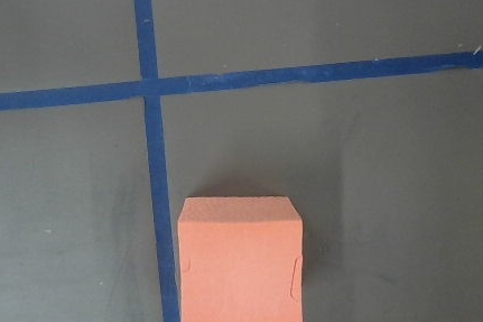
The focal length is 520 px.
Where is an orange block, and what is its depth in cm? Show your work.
Pixel: (240, 242)
Edge pixels: (181, 272), (301, 270)
Size in pixels = sqrt((301 - 181)^2 + (272 - 270)^2) = 120 px
True size ≈ 5.7 cm
Distance from the camera = focal length * true size / size in pixels = 520 * 5.7 / 120 = 24.7 cm
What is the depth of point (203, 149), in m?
0.300
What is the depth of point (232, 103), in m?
0.297
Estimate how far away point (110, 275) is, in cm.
31.0
